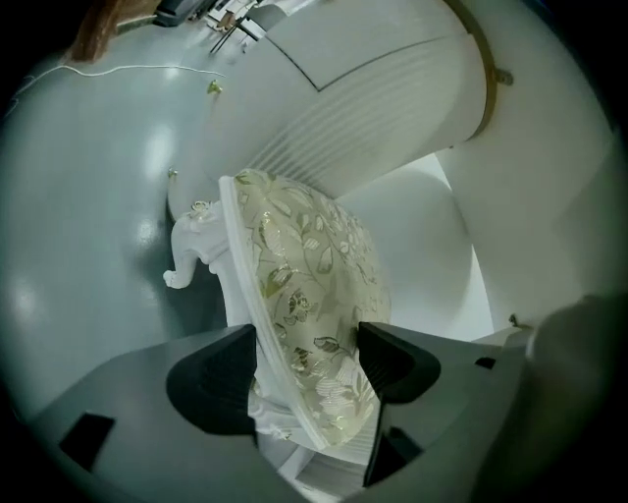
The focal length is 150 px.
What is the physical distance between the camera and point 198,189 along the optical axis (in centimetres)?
24.2

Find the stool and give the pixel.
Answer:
(304, 286)

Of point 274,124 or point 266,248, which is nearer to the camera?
point 266,248

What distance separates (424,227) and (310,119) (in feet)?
1.641

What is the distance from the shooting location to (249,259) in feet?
0.238

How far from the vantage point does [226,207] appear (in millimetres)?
75

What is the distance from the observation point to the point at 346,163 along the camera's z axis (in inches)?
8.79

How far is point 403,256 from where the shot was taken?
0.491 metres

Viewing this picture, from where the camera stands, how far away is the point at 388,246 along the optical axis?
519 mm

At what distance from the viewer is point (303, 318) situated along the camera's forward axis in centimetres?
7.5

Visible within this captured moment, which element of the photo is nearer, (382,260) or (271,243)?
(271,243)

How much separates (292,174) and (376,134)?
0.140 meters

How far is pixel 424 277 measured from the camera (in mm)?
454

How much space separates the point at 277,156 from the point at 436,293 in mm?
621

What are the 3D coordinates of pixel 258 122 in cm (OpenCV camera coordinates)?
(-7.2, -17.3, 15.4)

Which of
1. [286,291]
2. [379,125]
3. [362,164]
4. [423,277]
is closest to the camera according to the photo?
[286,291]

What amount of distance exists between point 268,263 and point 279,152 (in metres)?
0.190

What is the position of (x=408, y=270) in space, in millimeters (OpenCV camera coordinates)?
(352, 70, 485)
